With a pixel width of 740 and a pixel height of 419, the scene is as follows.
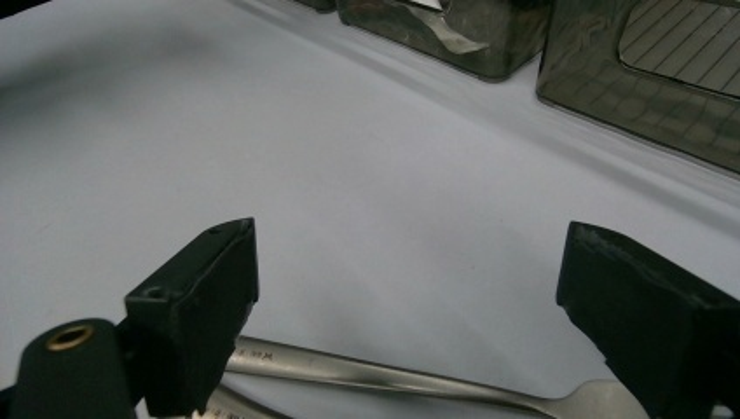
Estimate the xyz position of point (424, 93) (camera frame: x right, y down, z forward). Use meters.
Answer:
(0.032, -0.068, 0.217)

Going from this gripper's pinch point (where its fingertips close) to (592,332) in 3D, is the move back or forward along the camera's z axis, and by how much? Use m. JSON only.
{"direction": "back", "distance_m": 0.032}

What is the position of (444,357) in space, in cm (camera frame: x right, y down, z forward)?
(2.5, 4.8, 12.5)

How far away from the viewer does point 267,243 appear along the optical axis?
0.546 ft

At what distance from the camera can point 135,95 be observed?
0.27m

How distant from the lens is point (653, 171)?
0.523ft

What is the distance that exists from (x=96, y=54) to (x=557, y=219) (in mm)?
376

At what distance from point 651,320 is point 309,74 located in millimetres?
232

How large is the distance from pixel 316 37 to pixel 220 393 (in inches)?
9.63

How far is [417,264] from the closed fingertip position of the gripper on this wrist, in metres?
0.04

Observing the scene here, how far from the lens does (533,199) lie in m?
0.16

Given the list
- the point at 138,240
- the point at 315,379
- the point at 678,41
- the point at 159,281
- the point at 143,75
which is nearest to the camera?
the point at 159,281

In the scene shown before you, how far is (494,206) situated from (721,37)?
174 millimetres

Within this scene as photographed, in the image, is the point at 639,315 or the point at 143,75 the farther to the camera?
the point at 143,75

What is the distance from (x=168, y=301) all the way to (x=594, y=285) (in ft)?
0.27

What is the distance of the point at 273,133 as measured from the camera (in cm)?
21.5

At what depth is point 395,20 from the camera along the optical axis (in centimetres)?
24.1

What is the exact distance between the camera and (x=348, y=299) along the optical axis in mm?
144

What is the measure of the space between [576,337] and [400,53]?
7.76 inches

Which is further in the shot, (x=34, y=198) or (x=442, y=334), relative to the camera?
(x=34, y=198)

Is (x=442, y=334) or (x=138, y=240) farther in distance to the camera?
(x=138, y=240)

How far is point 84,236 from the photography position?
0.19m

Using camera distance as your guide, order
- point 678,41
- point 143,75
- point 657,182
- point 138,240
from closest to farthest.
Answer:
point 657,182
point 138,240
point 678,41
point 143,75

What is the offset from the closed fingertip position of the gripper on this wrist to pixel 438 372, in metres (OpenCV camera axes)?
(0.014, 0.044, 0.010)

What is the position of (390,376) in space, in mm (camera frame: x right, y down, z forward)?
(7, 53, 122)

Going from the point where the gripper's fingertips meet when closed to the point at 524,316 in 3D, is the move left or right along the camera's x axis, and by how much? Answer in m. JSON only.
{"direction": "right", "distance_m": 0.044}

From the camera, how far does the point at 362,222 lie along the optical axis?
0.544ft
